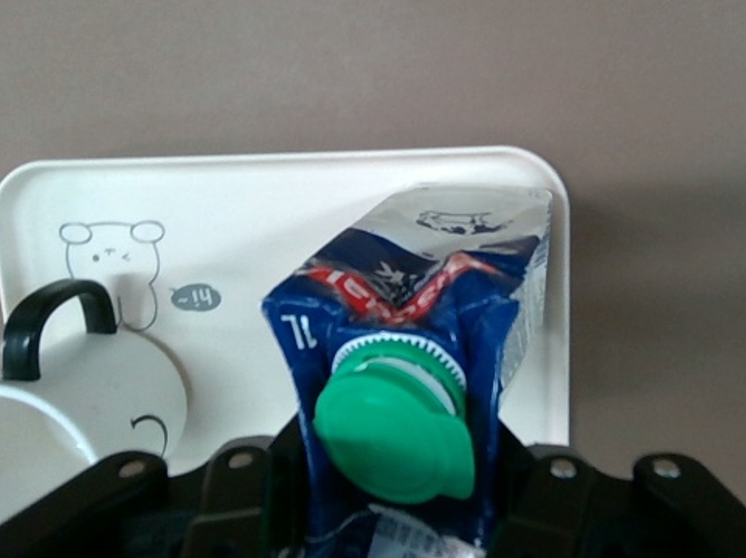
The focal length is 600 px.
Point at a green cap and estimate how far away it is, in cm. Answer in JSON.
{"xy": [390, 406], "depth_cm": 9.6}
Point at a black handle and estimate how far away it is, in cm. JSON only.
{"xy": [22, 334], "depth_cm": 27.7}
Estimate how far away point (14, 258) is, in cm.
34.0
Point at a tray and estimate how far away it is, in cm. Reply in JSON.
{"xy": [197, 236], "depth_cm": 33.2}
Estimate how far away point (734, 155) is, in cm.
31.0
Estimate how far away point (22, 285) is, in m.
0.343
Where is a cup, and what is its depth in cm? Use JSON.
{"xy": [25, 430], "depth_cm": 31.7}
